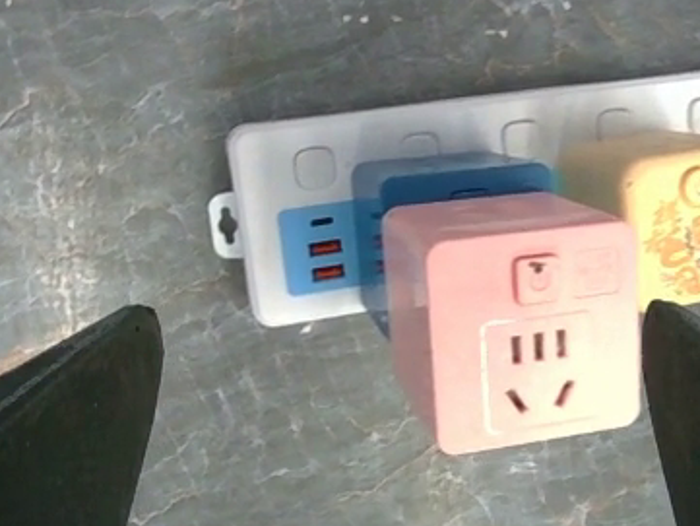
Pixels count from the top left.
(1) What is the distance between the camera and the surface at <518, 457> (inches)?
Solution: The range from the camera to the surface at <518, 457> is 15.4 inches.
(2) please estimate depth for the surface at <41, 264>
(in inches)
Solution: The camera is separated from the surface at <41, 264> by 13.5 inches.
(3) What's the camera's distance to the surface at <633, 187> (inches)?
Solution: From the viewpoint of this photo, the surface at <633, 187> is 11.1 inches away.
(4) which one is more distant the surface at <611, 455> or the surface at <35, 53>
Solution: Checking the surface at <611, 455> against the surface at <35, 53>, the farther from the camera turns out to be the surface at <611, 455>.
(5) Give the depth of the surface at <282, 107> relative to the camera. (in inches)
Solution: The camera's distance to the surface at <282, 107> comes out to 13.6 inches.
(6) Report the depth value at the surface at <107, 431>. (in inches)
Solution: The image puts the surface at <107, 431> at a depth of 5.0 inches.
